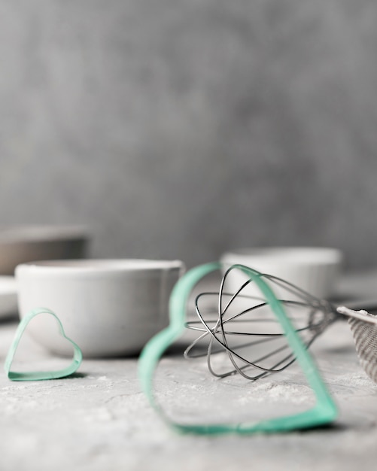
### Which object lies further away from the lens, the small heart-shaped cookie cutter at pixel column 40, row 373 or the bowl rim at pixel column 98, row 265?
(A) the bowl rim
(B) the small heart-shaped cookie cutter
A

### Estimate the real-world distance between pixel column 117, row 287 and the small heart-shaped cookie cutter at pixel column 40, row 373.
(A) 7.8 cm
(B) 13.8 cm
A

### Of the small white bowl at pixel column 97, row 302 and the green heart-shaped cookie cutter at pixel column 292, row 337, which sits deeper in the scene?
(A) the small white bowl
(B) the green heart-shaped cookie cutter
A

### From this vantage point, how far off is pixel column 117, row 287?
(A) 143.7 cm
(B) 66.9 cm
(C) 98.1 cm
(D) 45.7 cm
B

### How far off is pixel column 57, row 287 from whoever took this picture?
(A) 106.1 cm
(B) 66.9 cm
B

